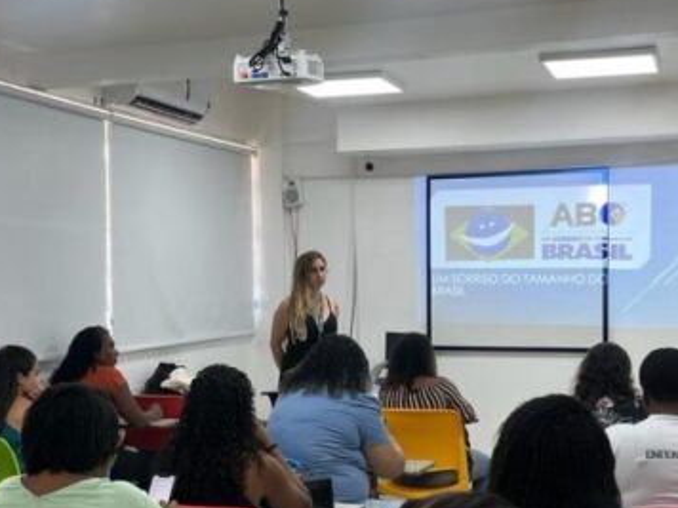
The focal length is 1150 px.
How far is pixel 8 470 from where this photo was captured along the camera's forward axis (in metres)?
4.51

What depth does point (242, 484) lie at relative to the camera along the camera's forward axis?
127 inches

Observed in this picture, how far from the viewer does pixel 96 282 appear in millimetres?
6677

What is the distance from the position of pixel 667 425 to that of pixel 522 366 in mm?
5374

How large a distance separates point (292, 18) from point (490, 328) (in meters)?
3.84

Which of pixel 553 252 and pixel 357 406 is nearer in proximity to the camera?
pixel 357 406

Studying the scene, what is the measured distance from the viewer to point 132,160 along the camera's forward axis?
7.13 metres

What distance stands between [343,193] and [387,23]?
3479 mm

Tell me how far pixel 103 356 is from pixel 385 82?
2544mm

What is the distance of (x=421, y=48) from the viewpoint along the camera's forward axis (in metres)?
5.62

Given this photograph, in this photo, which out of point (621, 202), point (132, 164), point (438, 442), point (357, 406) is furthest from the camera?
point (621, 202)

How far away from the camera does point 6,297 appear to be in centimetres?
590

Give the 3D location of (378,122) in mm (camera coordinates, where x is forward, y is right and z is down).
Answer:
(8487, 283, -964)

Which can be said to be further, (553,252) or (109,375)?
(553,252)

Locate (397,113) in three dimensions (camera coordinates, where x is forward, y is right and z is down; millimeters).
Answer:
(8424, 420, -1025)

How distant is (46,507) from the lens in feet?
7.92

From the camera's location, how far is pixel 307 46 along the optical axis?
587 centimetres

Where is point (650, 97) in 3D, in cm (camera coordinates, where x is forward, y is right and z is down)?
(778, 207, -104)

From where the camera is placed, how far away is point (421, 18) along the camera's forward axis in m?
5.58

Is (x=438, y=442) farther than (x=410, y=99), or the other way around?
(x=410, y=99)

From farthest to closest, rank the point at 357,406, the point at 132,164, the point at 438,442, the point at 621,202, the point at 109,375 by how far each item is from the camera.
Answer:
the point at 621,202 > the point at 132,164 > the point at 109,375 > the point at 438,442 > the point at 357,406

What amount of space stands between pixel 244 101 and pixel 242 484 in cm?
581

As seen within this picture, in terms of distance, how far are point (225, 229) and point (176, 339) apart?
113 cm
